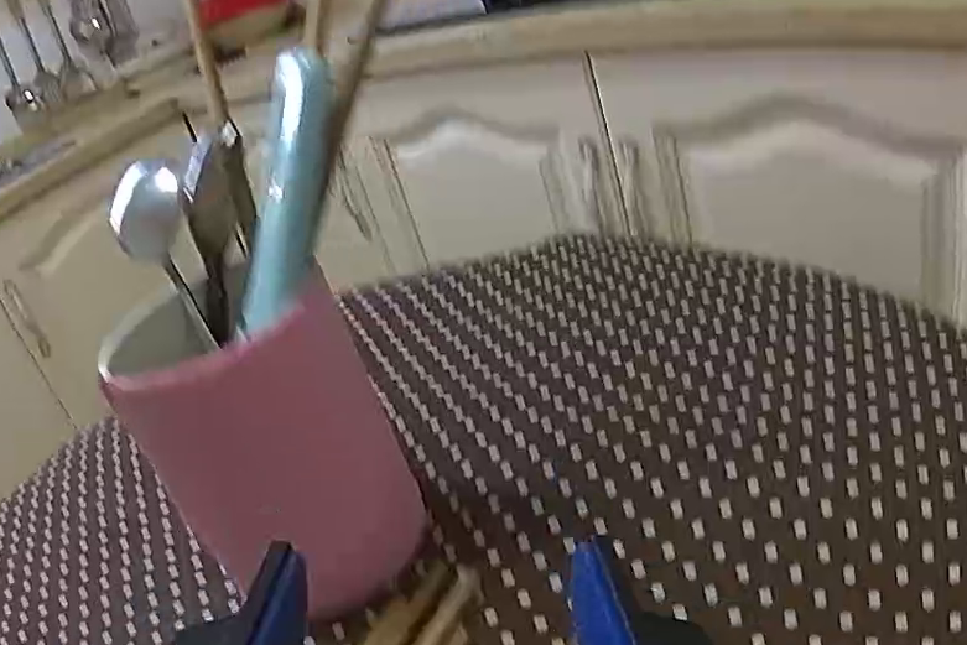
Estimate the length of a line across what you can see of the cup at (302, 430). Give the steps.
Actual size ≈ 7.7 cm
Endpoints: (167, 493), (377, 396)
Size in pixels = √((377 - 167)² + (493 - 396)²) = 231 px
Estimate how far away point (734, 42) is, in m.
0.562
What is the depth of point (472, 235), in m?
0.938
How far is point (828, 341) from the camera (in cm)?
29.3
